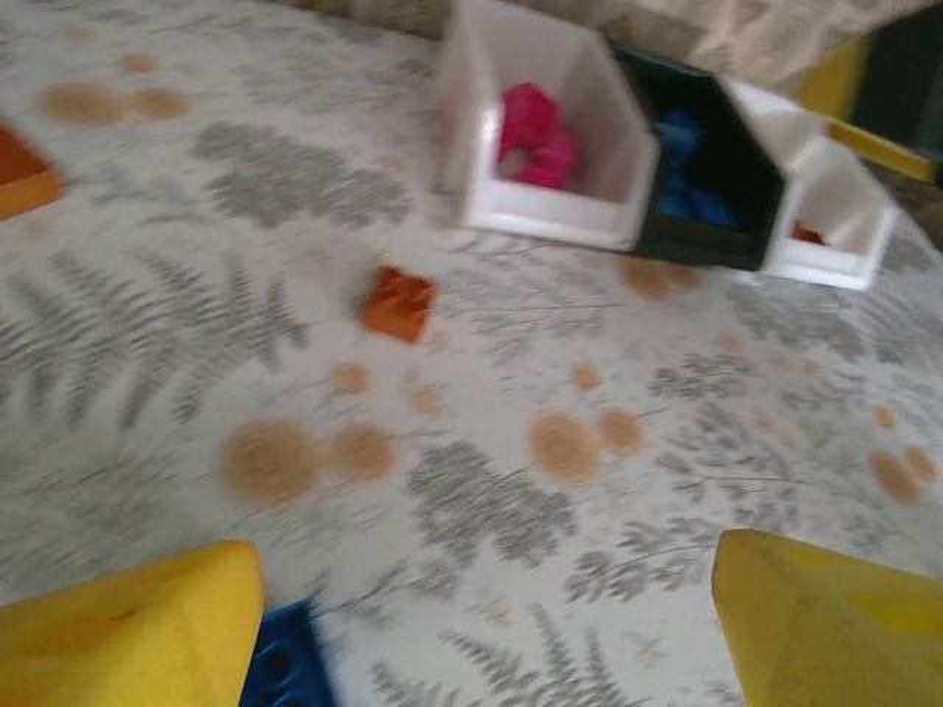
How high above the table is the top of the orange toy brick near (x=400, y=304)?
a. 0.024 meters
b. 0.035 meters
a.
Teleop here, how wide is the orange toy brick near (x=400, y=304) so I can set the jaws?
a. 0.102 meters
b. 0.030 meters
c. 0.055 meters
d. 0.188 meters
b.
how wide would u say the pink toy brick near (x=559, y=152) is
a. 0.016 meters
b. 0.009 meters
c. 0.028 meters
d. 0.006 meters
c.
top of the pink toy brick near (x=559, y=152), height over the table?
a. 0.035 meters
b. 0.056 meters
a.
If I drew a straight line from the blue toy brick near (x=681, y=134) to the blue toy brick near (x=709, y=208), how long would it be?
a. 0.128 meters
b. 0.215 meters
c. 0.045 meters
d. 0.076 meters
d.
